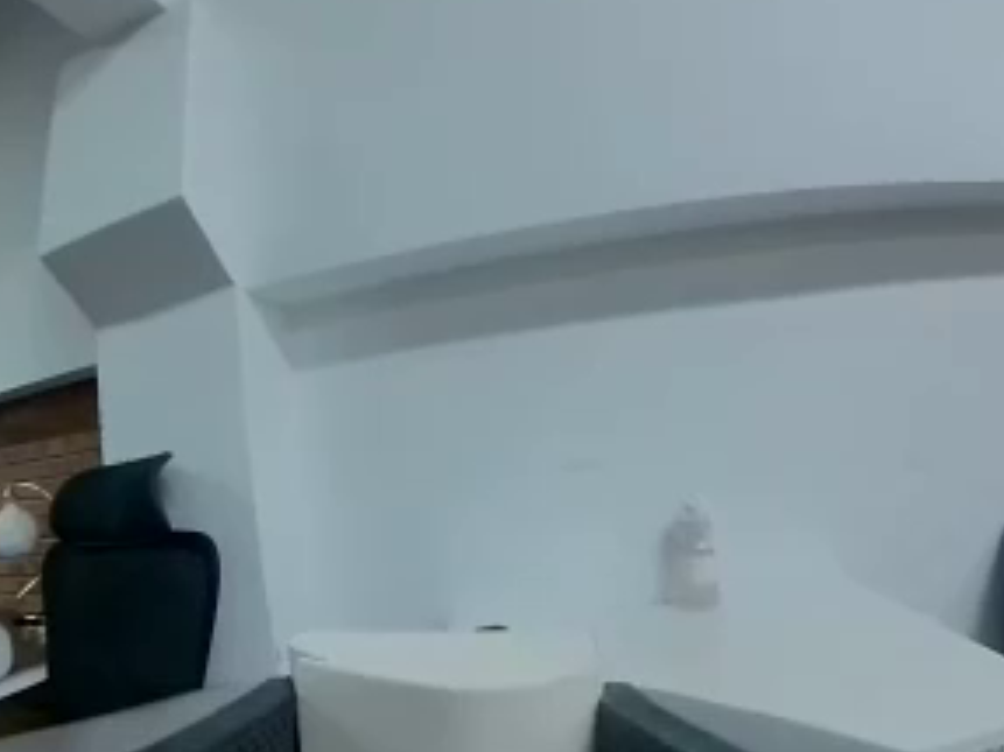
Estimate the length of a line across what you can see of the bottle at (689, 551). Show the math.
Real size ≈ 19.9 cm
Endpoints: (689, 501), (689, 610)
Size in pixels = 610 − 501 = 109 px
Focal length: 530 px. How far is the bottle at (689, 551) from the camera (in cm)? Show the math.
Depth = focal length × real size ÷ size in pixels = 530 × 19.9 ÷ 109 = 96.8 cm
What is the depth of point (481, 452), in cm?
102.7
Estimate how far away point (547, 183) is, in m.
0.84
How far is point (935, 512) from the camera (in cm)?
82.0
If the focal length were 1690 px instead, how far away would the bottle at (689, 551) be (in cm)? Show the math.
Depth = focal length × real size ÷ size in pixels = 1690 × 19.9 ÷ 109 = 308.5 cm
